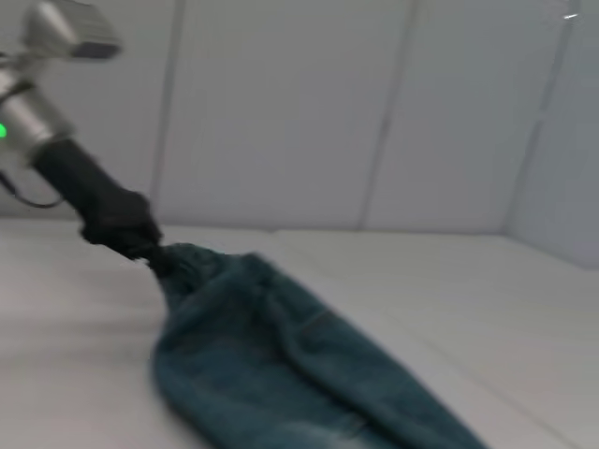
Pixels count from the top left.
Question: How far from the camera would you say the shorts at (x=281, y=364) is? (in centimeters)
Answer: 49.0 centimeters

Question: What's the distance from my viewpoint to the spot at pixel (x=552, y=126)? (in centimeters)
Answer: 108.4 centimeters

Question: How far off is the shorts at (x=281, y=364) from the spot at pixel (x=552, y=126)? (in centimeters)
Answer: 82.9 centimeters

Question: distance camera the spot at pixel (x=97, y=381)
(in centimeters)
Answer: 43.2 centimeters

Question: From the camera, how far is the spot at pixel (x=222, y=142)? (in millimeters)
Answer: 830 millimeters

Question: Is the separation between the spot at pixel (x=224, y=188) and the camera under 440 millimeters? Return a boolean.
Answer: false

